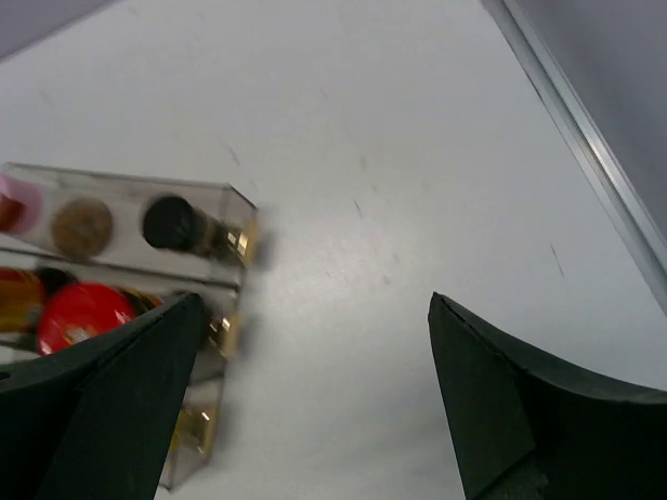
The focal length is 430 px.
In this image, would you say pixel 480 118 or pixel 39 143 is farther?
pixel 39 143

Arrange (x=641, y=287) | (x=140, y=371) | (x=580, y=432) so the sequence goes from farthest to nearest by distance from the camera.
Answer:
(x=641, y=287) → (x=140, y=371) → (x=580, y=432)

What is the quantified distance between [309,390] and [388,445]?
0.265 feet

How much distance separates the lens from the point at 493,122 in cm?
38.1

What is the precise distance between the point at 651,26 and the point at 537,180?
0.13 metres

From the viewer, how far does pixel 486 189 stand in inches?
14.65

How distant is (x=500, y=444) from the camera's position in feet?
0.29

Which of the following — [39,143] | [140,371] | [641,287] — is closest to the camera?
[140,371]

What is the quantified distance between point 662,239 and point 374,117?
0.887 feet

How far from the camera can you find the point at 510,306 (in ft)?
1.16

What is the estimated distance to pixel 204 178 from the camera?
417 millimetres

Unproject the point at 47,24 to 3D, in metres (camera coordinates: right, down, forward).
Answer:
(-0.310, -0.244, 0.458)

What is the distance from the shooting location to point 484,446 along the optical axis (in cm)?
9.7

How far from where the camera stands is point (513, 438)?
0.08 meters

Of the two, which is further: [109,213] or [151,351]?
[109,213]

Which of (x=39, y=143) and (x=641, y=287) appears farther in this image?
(x=39, y=143)

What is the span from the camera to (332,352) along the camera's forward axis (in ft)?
1.22

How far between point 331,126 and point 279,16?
0.13 m

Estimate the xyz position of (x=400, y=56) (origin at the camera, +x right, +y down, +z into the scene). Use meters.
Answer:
(0.063, -0.184, 0.405)

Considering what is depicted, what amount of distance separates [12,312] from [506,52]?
483 mm

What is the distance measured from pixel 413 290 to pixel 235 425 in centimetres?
19.9

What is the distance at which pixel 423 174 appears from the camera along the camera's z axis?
15.09 inches

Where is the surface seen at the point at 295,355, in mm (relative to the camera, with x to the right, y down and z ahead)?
(-34, 94, 376)
